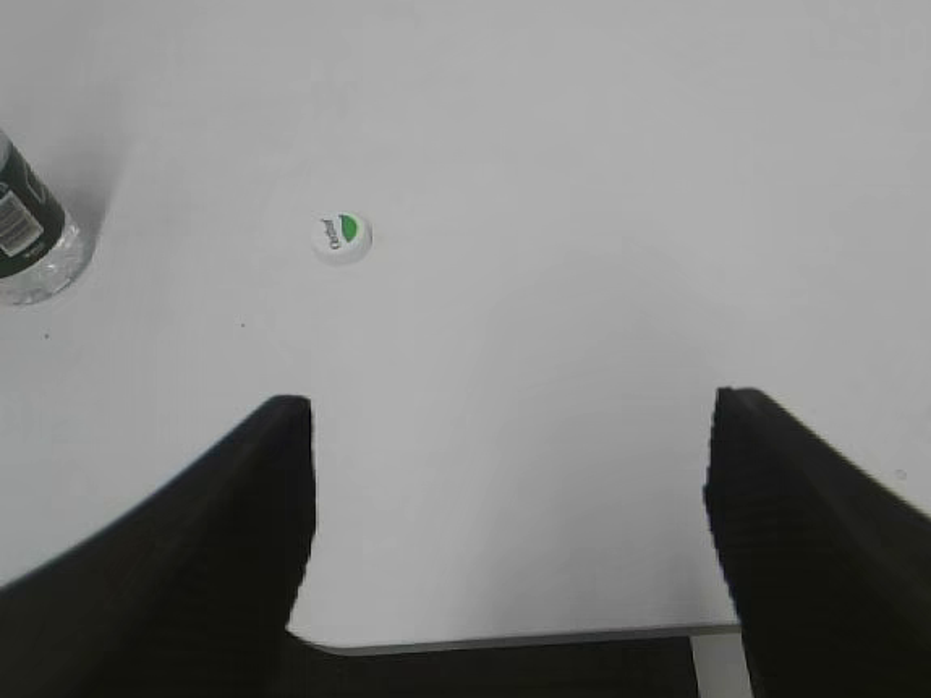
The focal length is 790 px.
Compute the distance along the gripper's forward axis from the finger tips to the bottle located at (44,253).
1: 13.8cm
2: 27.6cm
2
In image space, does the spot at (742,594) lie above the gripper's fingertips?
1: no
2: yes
1
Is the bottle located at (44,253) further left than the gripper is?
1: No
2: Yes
2
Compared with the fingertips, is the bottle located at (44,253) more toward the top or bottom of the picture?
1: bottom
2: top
2
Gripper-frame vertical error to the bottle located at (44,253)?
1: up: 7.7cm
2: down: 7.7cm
2
